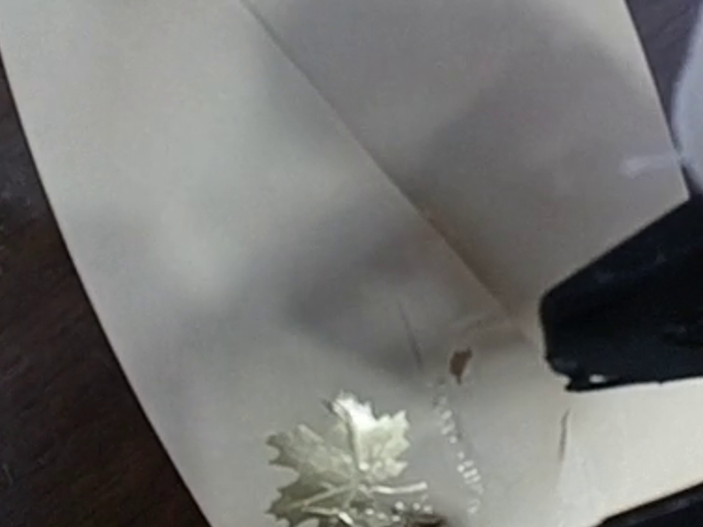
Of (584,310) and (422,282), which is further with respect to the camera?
(422,282)

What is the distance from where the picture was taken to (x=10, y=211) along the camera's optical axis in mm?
75

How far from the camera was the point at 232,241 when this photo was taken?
0.09 m

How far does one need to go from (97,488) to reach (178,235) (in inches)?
1.43

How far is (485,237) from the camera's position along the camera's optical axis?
0.10 meters

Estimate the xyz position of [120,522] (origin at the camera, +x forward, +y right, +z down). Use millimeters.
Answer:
(79, -33, 36)

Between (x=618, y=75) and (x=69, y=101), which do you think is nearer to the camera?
(x=69, y=101)

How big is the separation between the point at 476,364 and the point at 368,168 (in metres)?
0.04

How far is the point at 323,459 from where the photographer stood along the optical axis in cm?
8.9

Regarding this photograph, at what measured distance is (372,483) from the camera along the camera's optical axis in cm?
9.2

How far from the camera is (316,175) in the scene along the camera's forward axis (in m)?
0.09

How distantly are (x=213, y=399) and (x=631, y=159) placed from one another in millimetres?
88

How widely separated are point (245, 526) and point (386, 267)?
4.4 cm

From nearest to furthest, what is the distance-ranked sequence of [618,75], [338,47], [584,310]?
[584,310] → [338,47] → [618,75]

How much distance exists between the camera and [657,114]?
4.56 inches

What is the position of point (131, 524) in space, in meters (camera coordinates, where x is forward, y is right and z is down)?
(0.080, -0.032, 0.036)

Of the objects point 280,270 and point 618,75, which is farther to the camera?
point 618,75

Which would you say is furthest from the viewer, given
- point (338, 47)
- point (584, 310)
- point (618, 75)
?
point (618, 75)

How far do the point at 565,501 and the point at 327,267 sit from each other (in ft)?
0.21

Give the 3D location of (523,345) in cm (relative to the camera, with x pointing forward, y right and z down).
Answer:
(10.2, 2.9, 1.4)

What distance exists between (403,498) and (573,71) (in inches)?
3.18

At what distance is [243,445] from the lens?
0.09m

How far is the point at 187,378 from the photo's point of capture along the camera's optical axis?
0.08m
